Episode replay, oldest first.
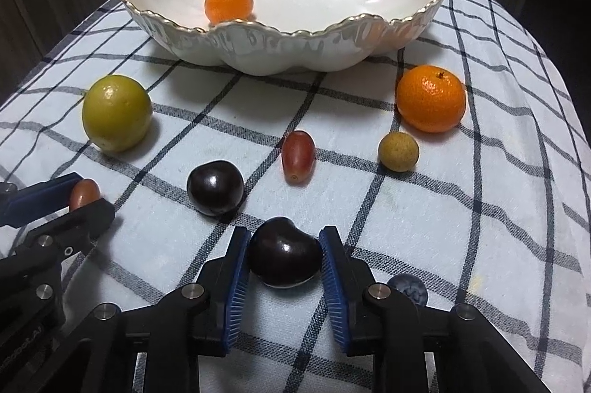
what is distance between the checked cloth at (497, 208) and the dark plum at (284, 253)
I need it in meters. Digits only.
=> 0.124
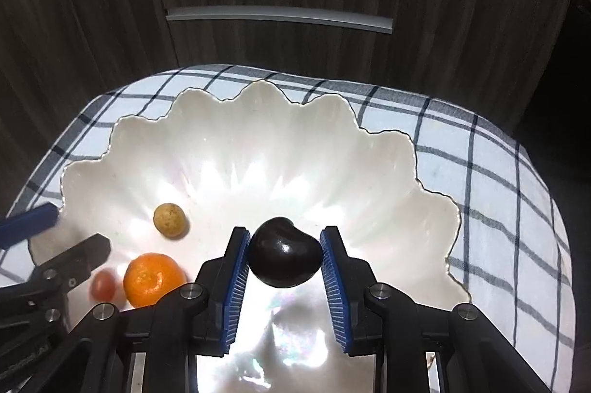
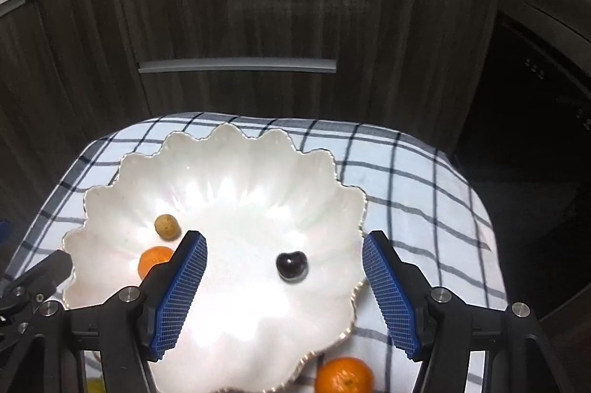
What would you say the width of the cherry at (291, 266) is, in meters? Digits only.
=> 0.028
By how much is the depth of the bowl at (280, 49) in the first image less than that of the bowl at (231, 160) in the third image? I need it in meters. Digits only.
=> 0.186
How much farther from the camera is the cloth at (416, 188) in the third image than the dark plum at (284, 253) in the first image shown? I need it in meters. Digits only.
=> 0.233
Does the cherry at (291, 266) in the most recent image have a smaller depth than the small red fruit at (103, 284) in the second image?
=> No
